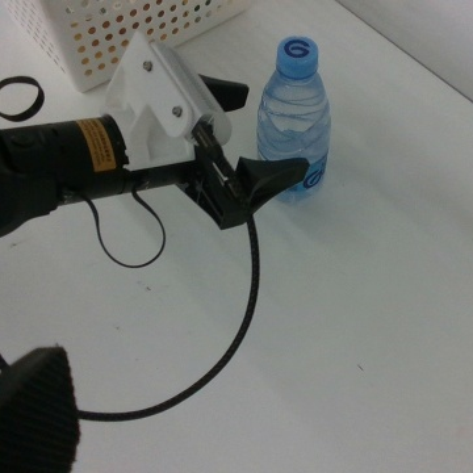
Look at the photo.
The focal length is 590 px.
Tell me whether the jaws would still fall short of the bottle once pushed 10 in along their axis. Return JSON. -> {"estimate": true}
